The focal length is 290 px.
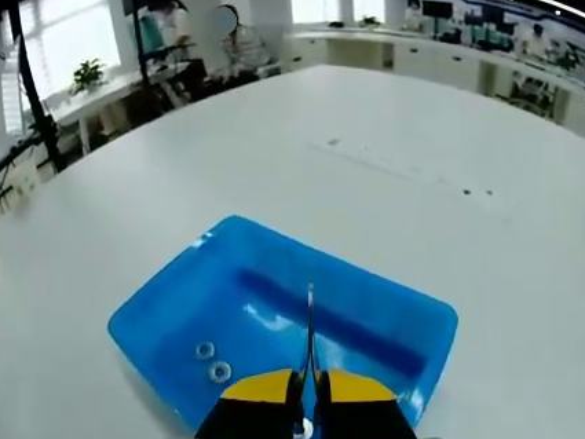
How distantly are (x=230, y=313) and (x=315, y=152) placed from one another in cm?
25.9

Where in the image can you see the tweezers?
(310,325)

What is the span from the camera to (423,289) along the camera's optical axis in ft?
0.664

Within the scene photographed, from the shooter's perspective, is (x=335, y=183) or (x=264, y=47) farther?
(x=264, y=47)

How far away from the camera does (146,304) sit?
0.162 m

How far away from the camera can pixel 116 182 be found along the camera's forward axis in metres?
0.399

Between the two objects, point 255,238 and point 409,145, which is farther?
point 409,145

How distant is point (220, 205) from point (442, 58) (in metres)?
2.403

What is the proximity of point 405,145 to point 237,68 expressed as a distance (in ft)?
6.571

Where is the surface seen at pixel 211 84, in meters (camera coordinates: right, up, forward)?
(-0.642, 1.056, 2.044)

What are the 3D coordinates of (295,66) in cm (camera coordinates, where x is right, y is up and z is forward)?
(1.5, 179.1, 307.4)

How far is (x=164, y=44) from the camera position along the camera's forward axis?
4.381ft

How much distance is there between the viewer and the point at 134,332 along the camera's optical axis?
0.148m

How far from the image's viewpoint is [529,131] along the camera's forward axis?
445 millimetres

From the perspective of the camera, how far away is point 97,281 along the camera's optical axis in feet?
0.784

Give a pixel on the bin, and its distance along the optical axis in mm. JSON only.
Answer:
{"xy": [406, 319], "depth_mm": 150}

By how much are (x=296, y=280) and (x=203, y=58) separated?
2.653m

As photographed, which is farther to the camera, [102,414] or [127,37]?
[127,37]

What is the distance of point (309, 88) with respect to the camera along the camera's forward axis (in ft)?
2.221
